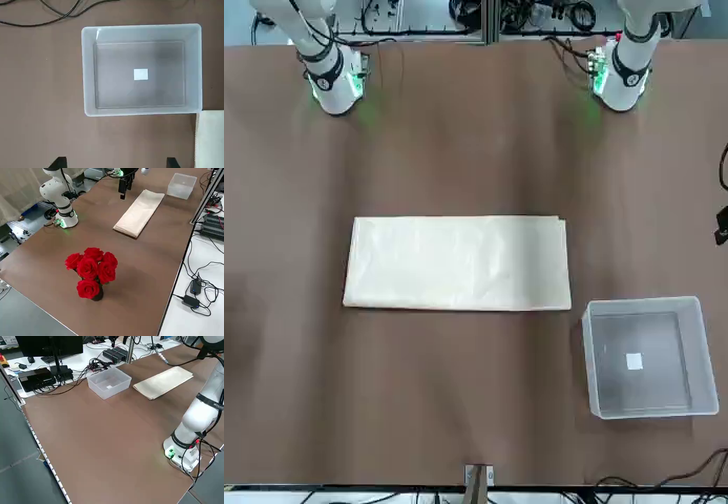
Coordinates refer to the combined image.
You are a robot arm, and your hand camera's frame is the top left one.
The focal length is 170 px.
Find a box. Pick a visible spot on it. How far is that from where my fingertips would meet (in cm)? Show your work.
Where the fingertips would meet: at (117, 159), depth ~ 15.6 cm
Box: at (140, 70), depth ~ 55.9 cm
Ahead = object depth - fingertip depth = 55.9 - 15.6 = 40.3 cm
Right of the fingertips ~ 5.5 cm
Down from the fingertips ~ -16.6 cm
Total distance = sqrt(ahead**2 + right**2 + down**2) = sqrt(40.3**2 + 5.5**2 + (-16.6)**2) = 43.9 cm
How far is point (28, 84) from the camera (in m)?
0.559
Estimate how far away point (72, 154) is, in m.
0.571
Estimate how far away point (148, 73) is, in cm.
55.9
